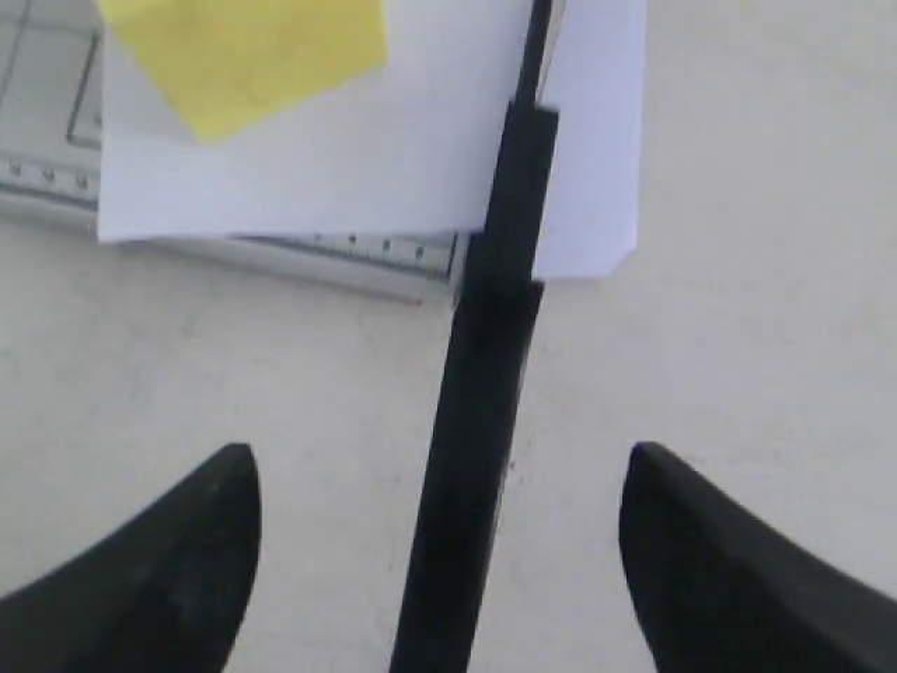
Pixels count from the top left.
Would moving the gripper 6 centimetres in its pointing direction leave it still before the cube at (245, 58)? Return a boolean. true
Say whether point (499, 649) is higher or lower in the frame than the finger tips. lower
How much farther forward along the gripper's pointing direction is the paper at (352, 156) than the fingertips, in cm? 10.6 centimetres
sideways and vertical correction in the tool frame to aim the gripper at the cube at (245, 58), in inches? left: 2.0 inches, up: 2.7 inches
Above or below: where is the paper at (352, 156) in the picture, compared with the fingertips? above
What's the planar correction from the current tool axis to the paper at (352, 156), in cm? left: 2.6 centimetres, up: 4.2 centimetres
